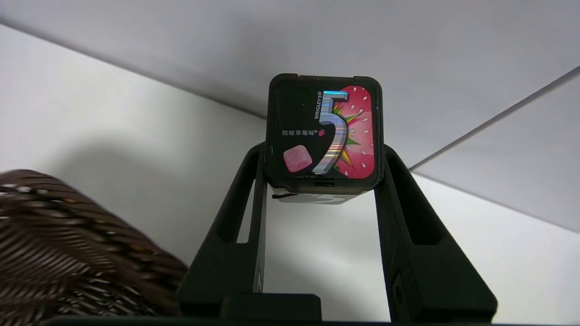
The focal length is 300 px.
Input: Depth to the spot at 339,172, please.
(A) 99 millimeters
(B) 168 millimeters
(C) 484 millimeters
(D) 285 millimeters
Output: A
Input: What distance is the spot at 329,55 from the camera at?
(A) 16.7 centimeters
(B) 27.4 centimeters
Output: A
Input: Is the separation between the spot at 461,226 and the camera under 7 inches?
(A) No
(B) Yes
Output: A
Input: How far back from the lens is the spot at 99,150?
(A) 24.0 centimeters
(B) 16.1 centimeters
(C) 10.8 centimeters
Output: A
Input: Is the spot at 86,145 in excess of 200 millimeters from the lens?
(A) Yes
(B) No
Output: A
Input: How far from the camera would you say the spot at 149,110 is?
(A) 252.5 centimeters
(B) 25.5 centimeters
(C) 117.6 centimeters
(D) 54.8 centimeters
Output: B
